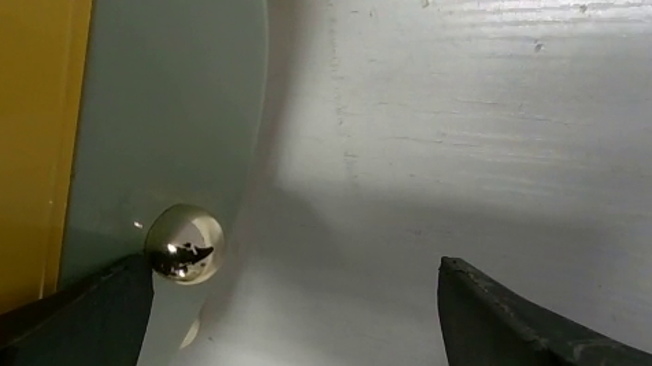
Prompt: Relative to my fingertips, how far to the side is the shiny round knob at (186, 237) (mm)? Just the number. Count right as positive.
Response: -29

